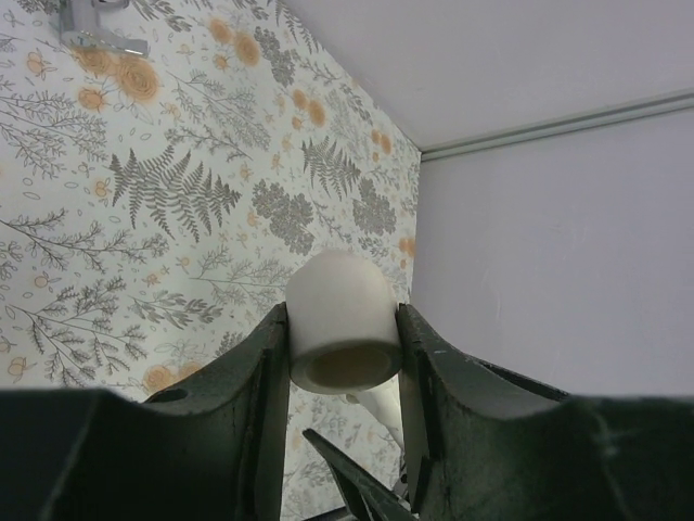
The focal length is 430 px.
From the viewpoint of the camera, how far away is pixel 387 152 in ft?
2.752

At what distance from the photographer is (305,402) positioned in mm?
599

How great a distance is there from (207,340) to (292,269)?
163 mm

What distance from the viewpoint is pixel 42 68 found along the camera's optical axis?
0.352 metres

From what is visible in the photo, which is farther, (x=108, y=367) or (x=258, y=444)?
(x=108, y=367)

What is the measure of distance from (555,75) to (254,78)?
0.512m

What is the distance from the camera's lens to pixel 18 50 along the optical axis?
0.339m

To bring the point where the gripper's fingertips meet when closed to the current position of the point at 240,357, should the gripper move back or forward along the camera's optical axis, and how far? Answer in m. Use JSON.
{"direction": "back", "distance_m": 0.050}

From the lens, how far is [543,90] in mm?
762

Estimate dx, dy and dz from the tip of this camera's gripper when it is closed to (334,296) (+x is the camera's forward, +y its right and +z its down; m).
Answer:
(-0.020, -0.004, -0.009)

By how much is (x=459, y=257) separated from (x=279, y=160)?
0.480 m

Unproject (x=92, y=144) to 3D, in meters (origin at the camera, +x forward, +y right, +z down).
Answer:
(0.381, -0.236, -0.106)

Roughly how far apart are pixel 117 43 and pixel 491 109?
0.669 metres

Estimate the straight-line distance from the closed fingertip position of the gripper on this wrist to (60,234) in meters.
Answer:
0.324

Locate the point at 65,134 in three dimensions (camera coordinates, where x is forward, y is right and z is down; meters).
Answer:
(0.363, -0.249, -0.110)

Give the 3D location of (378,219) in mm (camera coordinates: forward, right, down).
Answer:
(796, 47, -78)

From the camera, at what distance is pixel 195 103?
475 millimetres

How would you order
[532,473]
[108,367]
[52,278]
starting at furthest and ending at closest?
[108,367], [52,278], [532,473]

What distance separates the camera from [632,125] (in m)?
0.788

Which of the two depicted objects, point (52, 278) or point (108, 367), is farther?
point (108, 367)

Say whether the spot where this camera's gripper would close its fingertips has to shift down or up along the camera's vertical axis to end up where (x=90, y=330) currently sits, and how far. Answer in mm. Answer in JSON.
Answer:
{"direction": "down", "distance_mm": 41}

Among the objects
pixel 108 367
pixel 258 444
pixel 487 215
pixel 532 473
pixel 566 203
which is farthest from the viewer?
pixel 487 215

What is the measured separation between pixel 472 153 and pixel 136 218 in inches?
29.37

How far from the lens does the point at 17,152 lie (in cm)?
33.4

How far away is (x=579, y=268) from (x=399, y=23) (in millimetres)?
530

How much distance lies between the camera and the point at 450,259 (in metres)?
0.917

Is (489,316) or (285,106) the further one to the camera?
(489,316)
